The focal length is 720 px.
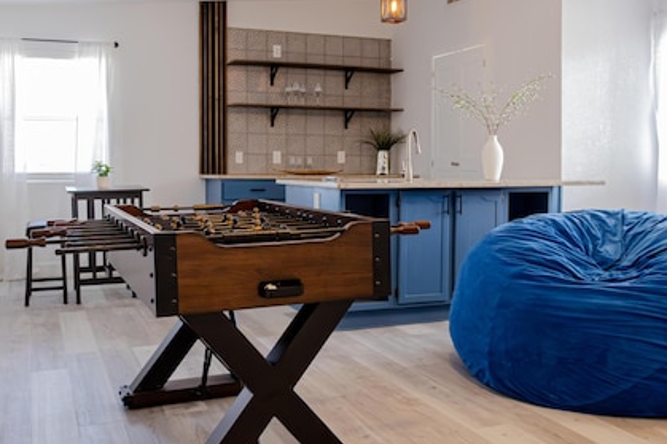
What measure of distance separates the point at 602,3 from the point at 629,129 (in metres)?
0.99

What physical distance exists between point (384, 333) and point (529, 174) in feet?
6.71

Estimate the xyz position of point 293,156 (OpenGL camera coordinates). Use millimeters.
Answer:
(-410, 673, -7390)

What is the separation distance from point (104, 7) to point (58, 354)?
389cm

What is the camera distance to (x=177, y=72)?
6902mm

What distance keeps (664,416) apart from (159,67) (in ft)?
17.8

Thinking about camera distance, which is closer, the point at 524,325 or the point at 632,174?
the point at 524,325

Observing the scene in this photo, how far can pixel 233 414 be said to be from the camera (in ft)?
7.51

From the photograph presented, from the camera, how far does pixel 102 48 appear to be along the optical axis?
6.56 m

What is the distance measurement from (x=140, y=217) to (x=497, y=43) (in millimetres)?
4058

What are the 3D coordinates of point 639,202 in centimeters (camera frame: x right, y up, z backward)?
(239, 15, -569)

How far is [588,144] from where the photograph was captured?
5466 mm

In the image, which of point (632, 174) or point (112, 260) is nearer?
point (112, 260)

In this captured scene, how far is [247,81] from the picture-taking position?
7139 mm

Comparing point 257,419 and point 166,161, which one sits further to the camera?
point 166,161

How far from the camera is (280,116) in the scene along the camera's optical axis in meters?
7.32

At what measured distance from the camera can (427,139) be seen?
23.3 feet

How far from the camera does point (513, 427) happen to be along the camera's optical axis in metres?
2.82

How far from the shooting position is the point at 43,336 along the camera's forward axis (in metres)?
4.29

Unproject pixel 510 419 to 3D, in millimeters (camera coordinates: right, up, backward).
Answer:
(701, -781, -2913)

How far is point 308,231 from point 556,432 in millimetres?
1265

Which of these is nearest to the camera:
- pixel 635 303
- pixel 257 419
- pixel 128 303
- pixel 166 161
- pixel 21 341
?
pixel 257 419

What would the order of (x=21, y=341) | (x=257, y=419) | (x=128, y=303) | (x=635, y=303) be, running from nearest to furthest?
(x=257, y=419)
(x=635, y=303)
(x=21, y=341)
(x=128, y=303)
